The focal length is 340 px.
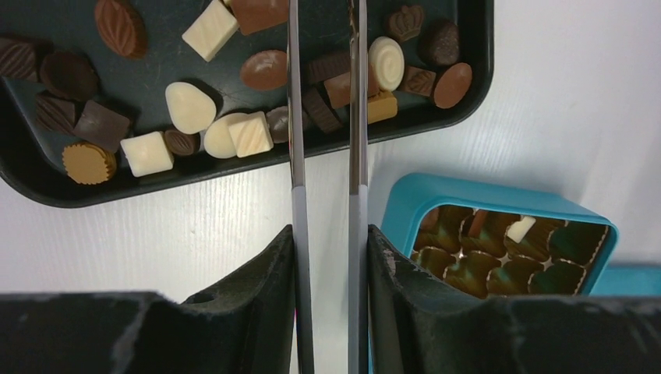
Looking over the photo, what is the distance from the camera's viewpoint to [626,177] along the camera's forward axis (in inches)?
12.82

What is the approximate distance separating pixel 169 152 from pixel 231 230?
8.0 cm

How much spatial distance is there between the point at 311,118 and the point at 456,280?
0.19 meters

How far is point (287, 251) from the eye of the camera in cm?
11.1

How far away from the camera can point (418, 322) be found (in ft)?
0.17

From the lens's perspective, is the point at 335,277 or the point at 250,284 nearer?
the point at 250,284

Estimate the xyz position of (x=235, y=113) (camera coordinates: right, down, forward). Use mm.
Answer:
(-70, -53, 236)

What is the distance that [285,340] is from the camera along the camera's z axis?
9.9cm

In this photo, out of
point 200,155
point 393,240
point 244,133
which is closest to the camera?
point 244,133

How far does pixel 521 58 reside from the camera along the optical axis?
26.7 centimetres

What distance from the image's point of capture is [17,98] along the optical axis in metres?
0.22

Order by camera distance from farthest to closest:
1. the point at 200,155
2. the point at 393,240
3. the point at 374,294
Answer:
1. the point at 393,240
2. the point at 200,155
3. the point at 374,294

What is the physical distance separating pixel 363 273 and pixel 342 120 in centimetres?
15.0

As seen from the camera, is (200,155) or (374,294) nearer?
(374,294)

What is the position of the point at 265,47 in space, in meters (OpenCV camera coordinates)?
(-0.049, -0.099, 0.234)

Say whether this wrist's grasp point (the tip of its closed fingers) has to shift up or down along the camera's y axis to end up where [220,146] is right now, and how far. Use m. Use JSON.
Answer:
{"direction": "up", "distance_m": 0.048}

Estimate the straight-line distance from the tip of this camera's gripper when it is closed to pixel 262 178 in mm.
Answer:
134

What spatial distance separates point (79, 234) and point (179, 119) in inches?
5.11

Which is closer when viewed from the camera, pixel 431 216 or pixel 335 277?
pixel 431 216

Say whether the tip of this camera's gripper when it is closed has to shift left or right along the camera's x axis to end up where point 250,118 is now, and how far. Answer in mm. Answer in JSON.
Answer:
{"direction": "left", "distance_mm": 55}

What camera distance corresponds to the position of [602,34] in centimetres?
27.1

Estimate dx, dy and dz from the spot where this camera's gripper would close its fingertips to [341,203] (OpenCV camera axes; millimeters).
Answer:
(6, -6, 137)

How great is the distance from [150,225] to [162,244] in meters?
0.02

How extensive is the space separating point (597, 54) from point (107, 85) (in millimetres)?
377

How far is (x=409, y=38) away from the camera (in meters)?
0.25

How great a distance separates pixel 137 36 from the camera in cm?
20.9

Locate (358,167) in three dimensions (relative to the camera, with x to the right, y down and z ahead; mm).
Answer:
(9, -8, 128)
